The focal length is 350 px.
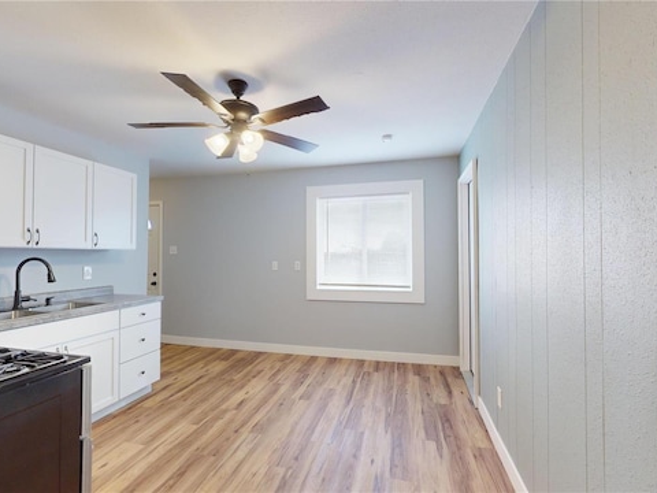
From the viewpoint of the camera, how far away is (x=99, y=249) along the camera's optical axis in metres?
3.13

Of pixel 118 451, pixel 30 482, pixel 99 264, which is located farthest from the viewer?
pixel 99 264

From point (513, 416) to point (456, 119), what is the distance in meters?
2.12

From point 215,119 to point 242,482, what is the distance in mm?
2492

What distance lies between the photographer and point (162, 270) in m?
4.86

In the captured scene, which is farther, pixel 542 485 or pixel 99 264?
pixel 99 264

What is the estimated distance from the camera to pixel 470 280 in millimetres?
3601

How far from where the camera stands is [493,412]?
2.36 m

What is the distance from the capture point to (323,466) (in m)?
2.07

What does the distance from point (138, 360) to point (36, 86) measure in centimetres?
212

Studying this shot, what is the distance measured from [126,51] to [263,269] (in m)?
3.03

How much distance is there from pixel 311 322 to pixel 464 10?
11.6ft

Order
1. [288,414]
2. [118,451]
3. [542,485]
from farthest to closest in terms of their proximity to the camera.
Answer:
[288,414], [118,451], [542,485]

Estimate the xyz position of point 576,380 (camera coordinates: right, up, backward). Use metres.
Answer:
(0.85, -0.46, -1.20)

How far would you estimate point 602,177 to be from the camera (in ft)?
3.39

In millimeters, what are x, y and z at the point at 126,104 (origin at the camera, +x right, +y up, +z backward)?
(-1443, 1012, -2437)

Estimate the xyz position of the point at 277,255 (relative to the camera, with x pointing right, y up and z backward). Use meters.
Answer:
(-0.67, -0.11, -4.47)

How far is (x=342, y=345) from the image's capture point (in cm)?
421

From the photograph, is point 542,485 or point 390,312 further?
point 390,312

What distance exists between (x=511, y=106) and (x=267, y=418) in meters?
2.65

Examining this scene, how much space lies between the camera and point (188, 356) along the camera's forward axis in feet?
13.8

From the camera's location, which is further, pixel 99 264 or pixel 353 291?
pixel 353 291

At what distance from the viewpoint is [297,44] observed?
175 cm
